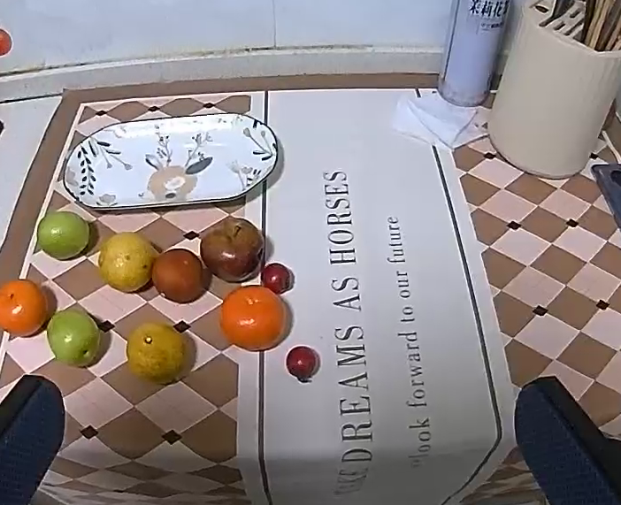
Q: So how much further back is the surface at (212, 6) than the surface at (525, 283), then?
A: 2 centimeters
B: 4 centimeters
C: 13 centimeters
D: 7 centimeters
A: C
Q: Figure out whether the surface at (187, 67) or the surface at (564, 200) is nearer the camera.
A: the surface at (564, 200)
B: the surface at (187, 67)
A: A
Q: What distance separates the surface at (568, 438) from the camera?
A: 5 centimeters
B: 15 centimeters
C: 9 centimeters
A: C
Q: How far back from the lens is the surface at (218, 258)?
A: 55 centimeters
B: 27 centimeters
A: A
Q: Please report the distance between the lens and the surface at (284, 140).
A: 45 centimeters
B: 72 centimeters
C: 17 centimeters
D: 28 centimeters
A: B
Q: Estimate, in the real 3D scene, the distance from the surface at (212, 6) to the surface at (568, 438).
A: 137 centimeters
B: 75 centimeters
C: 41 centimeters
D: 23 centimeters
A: B
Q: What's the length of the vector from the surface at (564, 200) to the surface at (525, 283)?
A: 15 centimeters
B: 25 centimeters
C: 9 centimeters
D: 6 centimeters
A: A
